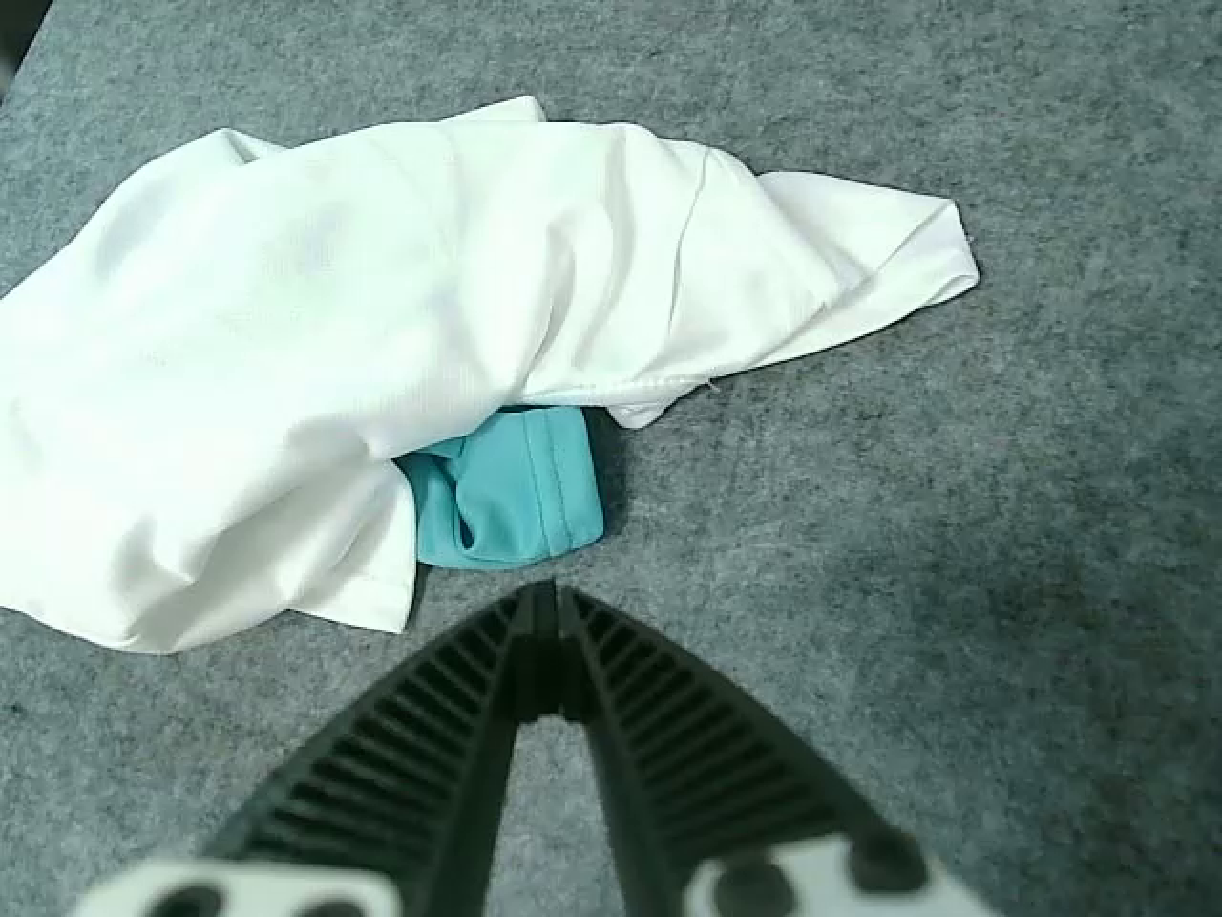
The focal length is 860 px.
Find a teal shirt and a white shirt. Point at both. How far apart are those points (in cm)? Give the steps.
Teal shirt: pixel (508, 486), depth ≈ 25.3 cm
White shirt: pixel (382, 289), depth ≈ 25.0 cm
Offset in the image plane ≈ 6.8 cm
Depth offset = 25.3 − 25.0 = 0.3 cm
Straight-line distance = √(offset in the image plane² + depth offset²) = √(6.8² + 0.3²) = 6.8 cm
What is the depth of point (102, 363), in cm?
24.4
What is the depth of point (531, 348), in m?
0.25
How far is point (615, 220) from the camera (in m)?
0.25
